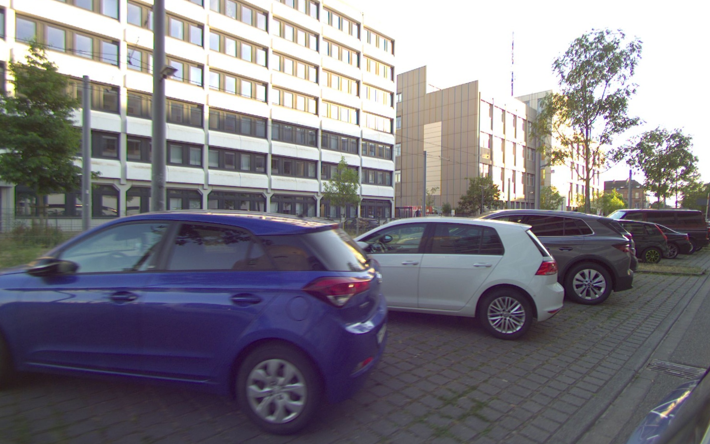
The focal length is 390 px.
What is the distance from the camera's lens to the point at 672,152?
21.0 meters

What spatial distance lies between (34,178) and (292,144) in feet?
77.5

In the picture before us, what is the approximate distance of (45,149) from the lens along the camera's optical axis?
16.1 metres

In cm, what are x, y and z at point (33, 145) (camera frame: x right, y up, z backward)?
(-1360, 311, -1624)

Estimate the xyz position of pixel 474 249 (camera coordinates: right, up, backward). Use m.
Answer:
(1.54, -0.34, -4.98)

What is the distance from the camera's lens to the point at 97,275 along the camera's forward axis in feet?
9.63

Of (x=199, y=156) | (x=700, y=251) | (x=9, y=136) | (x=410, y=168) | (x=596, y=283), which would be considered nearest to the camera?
(x=596, y=283)

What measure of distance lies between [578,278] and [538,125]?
24.7 feet

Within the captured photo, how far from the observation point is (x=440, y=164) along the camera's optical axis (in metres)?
62.3

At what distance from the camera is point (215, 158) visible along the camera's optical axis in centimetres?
3269

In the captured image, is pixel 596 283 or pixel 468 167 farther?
pixel 468 167

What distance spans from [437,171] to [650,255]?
50478 millimetres

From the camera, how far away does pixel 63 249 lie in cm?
308

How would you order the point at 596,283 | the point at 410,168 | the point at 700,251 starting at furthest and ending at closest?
the point at 410,168 > the point at 700,251 > the point at 596,283

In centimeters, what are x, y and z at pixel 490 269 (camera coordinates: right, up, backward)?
(170, -57, -485)

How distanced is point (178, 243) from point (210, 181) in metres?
30.9

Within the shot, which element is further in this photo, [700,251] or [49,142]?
[700,251]

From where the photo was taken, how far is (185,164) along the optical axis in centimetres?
3071

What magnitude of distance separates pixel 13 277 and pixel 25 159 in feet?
56.1

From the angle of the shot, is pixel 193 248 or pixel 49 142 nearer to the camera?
pixel 193 248

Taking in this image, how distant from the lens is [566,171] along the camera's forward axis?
7604cm

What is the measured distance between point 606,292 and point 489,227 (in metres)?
3.33

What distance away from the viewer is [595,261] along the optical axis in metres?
6.80
